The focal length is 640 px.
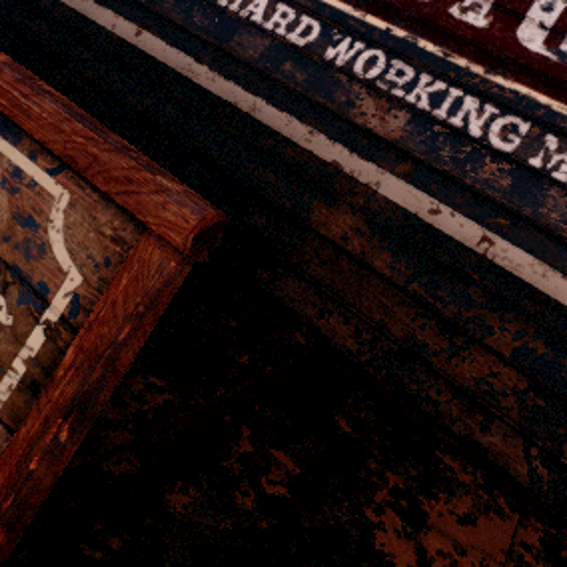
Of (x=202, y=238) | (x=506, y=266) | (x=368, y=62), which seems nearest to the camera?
(x=202, y=238)

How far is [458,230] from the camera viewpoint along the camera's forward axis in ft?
9.71

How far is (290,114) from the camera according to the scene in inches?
130

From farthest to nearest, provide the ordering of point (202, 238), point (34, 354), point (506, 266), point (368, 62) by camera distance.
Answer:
point (368, 62) > point (506, 266) > point (34, 354) > point (202, 238)

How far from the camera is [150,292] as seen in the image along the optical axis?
1.21 m

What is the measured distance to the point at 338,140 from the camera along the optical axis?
10.5 feet

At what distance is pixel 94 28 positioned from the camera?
3.82 metres

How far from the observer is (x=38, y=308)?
1.32 meters

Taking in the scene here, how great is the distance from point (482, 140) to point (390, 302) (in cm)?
88

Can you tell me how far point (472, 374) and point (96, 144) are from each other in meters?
2.15

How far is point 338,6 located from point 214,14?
77cm

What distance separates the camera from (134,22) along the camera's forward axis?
3.72 metres

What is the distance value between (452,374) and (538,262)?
0.62m

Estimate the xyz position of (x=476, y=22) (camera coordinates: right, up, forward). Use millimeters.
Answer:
(958, 1298, 2984)

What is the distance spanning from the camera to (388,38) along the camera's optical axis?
3136 millimetres

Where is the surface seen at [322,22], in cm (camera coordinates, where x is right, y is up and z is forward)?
(21, 143, 329)

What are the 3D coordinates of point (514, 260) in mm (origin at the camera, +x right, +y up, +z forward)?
(1022, 126, 2870)

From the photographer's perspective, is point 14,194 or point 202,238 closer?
point 202,238

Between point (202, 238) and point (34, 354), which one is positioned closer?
point (202, 238)

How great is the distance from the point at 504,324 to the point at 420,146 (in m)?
0.90

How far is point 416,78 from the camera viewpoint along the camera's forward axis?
3085 mm

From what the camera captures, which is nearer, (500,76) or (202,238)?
(202,238)

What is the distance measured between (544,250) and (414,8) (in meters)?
1.36
